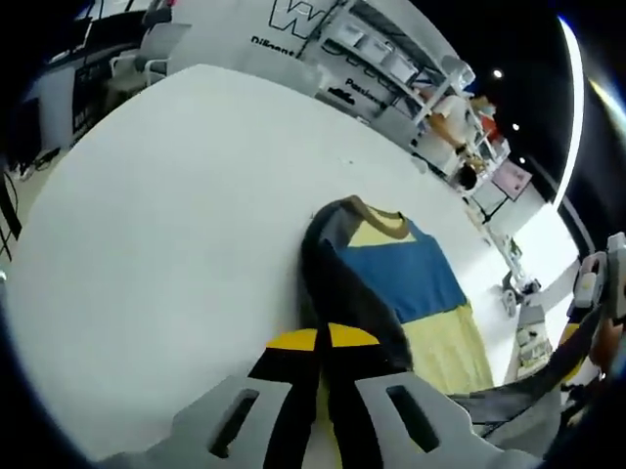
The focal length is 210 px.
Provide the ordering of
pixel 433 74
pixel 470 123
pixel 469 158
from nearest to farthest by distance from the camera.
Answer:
pixel 470 123 → pixel 469 158 → pixel 433 74

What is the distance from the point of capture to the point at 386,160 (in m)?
0.636

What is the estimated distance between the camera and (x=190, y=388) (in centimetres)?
7.8

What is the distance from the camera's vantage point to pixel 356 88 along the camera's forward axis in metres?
2.203

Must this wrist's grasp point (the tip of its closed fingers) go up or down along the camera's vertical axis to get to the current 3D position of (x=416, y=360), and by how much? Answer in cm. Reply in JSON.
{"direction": "down", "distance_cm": 8.2}

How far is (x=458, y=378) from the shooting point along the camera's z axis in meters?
0.178

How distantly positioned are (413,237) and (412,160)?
2.891ft

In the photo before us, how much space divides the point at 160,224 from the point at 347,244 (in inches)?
7.32

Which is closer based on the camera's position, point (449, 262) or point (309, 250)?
point (309, 250)

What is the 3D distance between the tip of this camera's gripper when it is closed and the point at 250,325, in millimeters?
45

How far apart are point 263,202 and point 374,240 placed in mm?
146

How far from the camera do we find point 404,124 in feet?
6.647

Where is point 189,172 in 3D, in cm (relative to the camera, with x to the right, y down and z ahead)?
(-13.4, -6.4, 18.0)

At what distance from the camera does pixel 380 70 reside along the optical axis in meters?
1.519

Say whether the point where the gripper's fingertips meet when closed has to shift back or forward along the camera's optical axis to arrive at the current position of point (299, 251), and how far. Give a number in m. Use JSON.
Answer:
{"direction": "forward", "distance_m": 0.069}

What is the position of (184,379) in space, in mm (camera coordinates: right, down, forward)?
(-78, 85, 80)

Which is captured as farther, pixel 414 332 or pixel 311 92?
pixel 311 92

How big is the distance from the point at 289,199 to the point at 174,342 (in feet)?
0.607

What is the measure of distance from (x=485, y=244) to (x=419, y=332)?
112.3 cm

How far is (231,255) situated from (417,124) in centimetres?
266.9

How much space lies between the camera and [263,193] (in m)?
0.218

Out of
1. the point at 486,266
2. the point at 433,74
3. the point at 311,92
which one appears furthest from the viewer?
the point at 433,74

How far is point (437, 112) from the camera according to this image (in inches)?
44.04

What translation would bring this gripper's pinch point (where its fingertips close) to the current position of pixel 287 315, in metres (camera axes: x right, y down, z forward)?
(-0.020, 0.010, 0.022)

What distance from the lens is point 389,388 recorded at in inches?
1.99

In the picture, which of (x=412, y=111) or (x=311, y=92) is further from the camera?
(x=412, y=111)

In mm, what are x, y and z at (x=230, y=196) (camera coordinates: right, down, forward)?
(-86, -37, 190)
